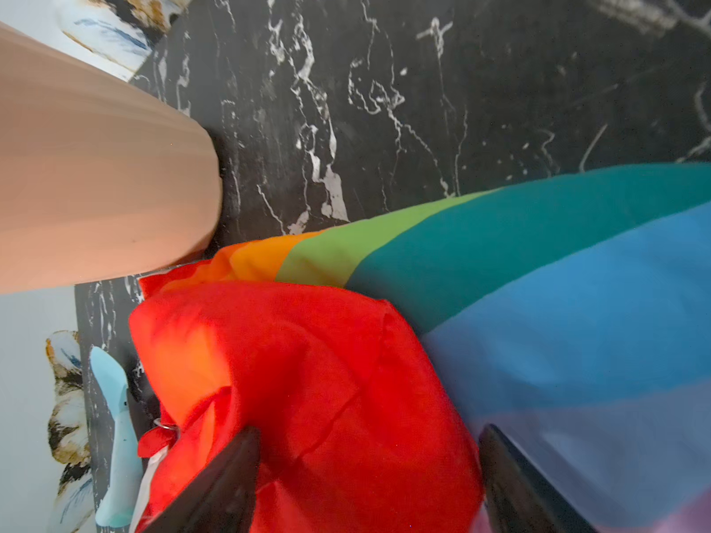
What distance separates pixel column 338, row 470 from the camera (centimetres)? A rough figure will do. around 8 cm
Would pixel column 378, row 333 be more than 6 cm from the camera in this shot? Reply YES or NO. YES
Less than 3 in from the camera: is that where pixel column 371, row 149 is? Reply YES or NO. NO
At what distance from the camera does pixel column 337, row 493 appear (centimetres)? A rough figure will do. around 8 cm
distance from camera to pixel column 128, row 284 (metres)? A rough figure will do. around 0.35 m
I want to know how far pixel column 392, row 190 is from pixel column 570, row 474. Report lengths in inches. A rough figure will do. around 5 in
